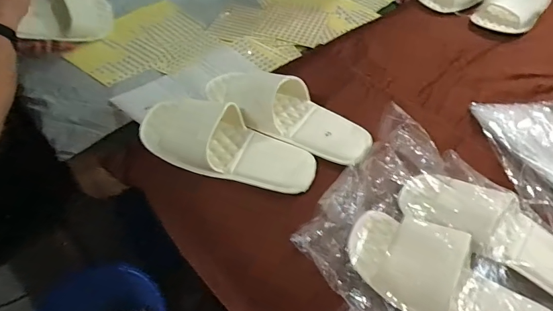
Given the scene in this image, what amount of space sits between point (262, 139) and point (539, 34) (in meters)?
0.621

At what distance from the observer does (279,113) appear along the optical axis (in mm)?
565

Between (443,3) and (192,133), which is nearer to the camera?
(192,133)

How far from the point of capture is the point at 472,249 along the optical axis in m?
0.399

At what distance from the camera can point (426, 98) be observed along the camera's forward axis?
62.4 cm

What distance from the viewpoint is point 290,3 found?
3.262ft

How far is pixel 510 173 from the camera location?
0.510 meters

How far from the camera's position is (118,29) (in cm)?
85.7

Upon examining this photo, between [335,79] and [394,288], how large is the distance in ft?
1.166

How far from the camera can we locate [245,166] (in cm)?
50.5

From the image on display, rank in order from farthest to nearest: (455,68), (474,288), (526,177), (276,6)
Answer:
1. (276,6)
2. (455,68)
3. (526,177)
4. (474,288)

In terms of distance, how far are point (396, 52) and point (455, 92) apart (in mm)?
130

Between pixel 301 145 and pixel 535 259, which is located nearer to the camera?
pixel 535 259

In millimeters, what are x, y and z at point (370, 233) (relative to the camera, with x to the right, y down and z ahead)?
(109, 91, 443)

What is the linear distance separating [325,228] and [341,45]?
0.422 meters

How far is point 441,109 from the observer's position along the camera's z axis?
611mm

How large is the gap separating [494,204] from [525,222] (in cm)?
6.8

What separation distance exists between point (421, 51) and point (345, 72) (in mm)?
168

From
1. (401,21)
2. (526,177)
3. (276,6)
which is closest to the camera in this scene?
(526,177)

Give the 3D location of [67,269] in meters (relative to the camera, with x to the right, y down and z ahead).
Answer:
(-0.442, 0.241, 0.808)

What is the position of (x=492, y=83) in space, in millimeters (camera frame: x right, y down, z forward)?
(376, -125, 664)

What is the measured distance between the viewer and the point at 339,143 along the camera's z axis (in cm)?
54.9

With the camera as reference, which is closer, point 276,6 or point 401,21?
point 401,21
